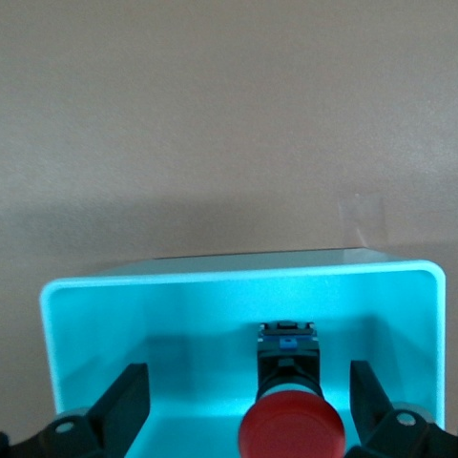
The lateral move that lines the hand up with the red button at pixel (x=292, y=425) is 1.7cm to the right.
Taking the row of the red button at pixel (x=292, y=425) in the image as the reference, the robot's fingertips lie above it.
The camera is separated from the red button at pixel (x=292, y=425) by 13.7cm.
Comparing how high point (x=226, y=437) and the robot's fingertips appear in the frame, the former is lower.
